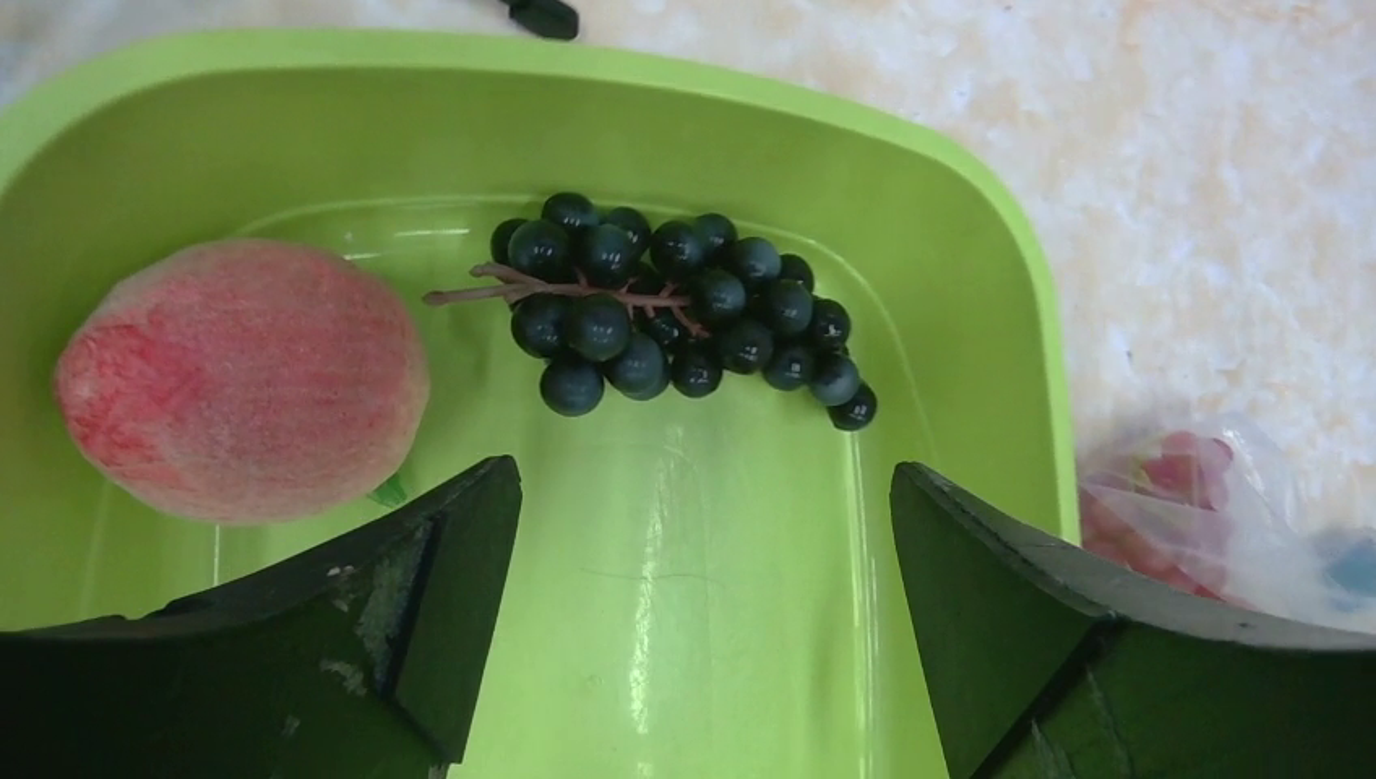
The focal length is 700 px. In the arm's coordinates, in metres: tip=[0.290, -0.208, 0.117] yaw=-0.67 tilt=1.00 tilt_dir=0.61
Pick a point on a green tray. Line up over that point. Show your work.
Green tray: at (705, 653)
Going straight down, the gripper lands at: (579, 463)
Offset right in the picture ≈ 0.048 m
Offset up in the picture ≈ -0.070 m
Picture right, in the arm's axes = (cos(yaw), sin(yaw)) = (cos(-0.67), sin(-0.67)) = (0.784, -0.621)
Picture up, in the arm's axes = (-sin(yaw), cos(yaw)) = (0.621, 0.784)
Move = offset right × picture right + offset up × picture up = 0.048 × (0.784, -0.621) + (-0.070) × (0.621, 0.784) = (-0.006, -0.085) m
New position = tip + move = (0.290, -0.208) + (-0.006, -0.085) = (0.284, -0.293) m
Distance to move = √((-0.006)² + (-0.085)²) = 0.085 m
Lined up already (within 0.02 m)? 0.085 ≥ 0.02, so no
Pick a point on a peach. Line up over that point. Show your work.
Peach: at (240, 382)
Going straight down, the gripper lands at: (579, 463)
Offset right in the picture ≈ -0.090 m
Offset up in the picture ≈ 0.020 m
Picture right, in the arm's axes = (cos(yaw), sin(yaw)) = (cos(-0.67), sin(-0.67)) = (0.784, -0.621)
Picture up, in the arm's axes = (-sin(yaw), cos(yaw)) = (0.621, 0.784)
Move = offset right × picture right + offset up × picture up = -0.090 × (0.784, -0.621) + 0.020 × (0.621, 0.784) = (-0.058, 0.072) m
New position = tip + move = (0.290, -0.208) + (-0.058, 0.072) = (0.232, -0.136) m
Distance to move = √((-0.058)² + 0.072²) = 0.092 m
Lined up already (within 0.02 m)? 0.092 ≥ 0.02, so no
